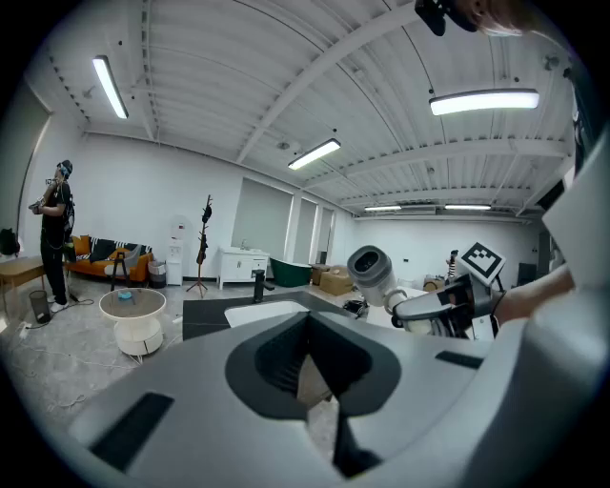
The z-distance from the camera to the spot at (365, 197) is 4.06 m.
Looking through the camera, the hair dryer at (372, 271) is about 0.20 m away.
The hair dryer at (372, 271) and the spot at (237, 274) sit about 2.92 m from each other.
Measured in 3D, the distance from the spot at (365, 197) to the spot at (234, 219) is 3.66 m.
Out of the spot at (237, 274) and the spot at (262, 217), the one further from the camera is the spot at (262, 217).
